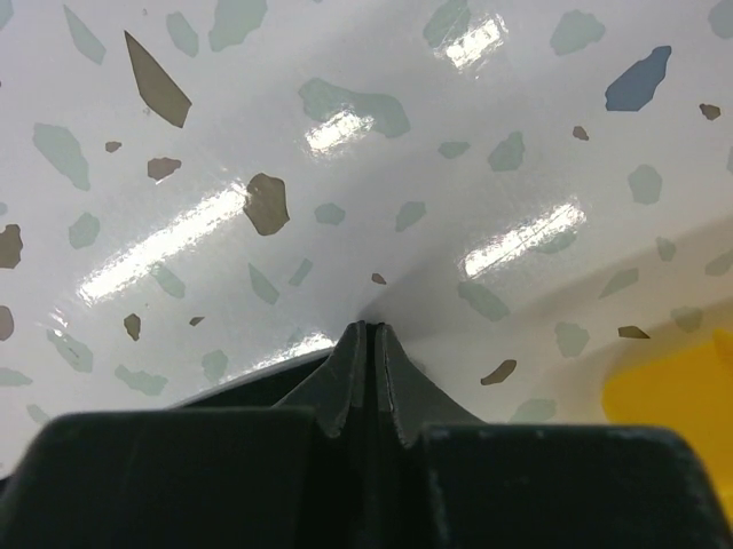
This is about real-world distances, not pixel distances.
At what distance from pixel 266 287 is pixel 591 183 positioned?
0.11 m

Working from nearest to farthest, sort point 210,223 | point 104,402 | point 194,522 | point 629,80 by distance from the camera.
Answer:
1. point 194,522
2. point 629,80
3. point 210,223
4. point 104,402

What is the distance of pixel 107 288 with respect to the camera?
152 mm

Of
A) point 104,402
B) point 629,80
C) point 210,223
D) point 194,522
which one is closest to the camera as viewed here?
point 194,522

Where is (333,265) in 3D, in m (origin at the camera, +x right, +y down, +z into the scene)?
(-0.013, -0.005, 0.145)

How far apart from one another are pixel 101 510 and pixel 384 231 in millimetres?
116

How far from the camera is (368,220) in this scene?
13.9 cm

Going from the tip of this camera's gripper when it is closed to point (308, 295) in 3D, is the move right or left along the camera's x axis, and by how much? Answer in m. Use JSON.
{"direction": "left", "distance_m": 0.021}

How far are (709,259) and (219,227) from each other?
15.4cm

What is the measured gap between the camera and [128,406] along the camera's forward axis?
0.17m

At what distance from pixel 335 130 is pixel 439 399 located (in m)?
0.08

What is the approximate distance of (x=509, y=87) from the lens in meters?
0.12

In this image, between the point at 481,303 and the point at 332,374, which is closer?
the point at 332,374

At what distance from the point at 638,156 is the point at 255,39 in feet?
0.37

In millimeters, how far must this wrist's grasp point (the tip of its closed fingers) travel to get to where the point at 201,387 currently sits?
68

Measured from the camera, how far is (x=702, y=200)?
13.2 centimetres

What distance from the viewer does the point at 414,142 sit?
0.13 metres

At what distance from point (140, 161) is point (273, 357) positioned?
0.249 feet

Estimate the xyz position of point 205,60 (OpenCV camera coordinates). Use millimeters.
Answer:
(-48, -62, 125)

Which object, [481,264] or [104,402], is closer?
[481,264]

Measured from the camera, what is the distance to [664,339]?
0.487 feet

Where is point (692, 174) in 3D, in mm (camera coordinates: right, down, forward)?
(92, -31, 130)

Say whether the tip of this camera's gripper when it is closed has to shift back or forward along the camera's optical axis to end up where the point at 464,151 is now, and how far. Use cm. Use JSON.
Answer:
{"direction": "back", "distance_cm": 1.9}

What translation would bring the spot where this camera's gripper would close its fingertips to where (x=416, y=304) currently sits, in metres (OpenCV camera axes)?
(0.015, -0.010, -0.001)

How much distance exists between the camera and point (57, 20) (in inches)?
4.85

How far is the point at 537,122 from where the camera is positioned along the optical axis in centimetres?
12.7
